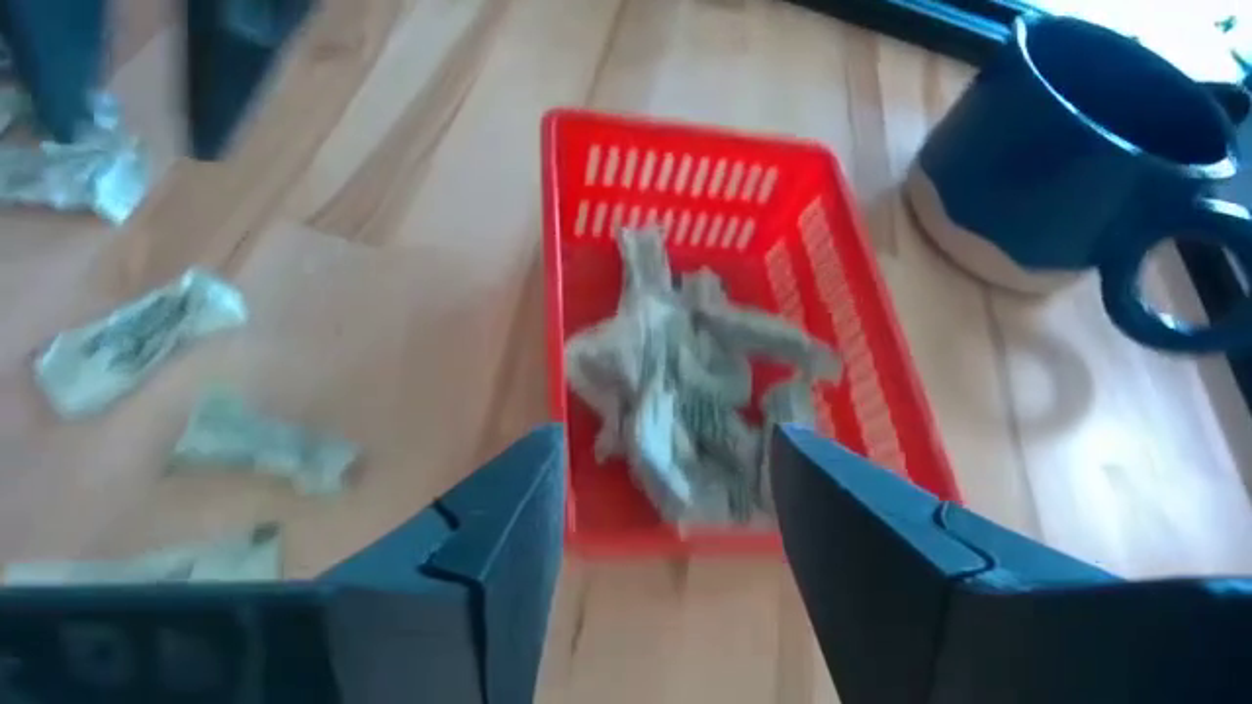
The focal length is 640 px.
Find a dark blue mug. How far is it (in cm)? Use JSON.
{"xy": [1076, 157], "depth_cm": 25.0}
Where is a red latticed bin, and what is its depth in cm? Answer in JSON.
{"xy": [746, 196], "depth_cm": 25.2}
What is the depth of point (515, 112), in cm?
29.7
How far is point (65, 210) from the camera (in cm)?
21.9
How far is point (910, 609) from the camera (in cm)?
6.7
